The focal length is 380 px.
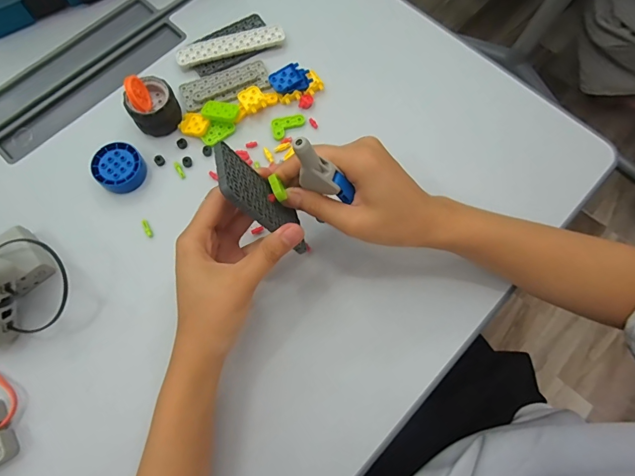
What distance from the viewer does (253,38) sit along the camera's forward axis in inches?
17.26

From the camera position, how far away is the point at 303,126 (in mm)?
417

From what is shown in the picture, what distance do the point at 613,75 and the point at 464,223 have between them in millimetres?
1100

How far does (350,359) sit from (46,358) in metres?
0.274

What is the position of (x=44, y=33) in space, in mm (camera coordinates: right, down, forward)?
(-330, -247, 445)

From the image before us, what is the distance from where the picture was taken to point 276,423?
33.2cm

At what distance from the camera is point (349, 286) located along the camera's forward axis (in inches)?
14.44

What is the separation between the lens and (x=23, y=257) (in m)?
0.328

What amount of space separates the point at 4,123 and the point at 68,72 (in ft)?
0.302

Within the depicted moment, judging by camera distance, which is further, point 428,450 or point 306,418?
point 428,450

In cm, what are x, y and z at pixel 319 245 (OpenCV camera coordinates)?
(0.2, 0.7, 37.4)

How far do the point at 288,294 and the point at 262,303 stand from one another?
0.026m

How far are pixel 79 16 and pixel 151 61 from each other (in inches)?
4.45

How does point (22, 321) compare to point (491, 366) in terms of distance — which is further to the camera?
point (491, 366)

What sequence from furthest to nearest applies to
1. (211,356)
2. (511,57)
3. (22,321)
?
(511,57)
(22,321)
(211,356)

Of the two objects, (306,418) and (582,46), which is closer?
(306,418)

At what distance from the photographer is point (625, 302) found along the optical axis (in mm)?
338

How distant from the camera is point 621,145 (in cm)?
123.6

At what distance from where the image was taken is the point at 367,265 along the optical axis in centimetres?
37.3

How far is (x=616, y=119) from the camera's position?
3.949ft

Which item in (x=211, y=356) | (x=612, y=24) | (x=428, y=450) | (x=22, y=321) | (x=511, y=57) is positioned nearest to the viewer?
(x=211, y=356)

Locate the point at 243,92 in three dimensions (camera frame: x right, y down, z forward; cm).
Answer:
(-8.2, -16.0, 41.6)

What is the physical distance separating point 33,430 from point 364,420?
0.284 metres
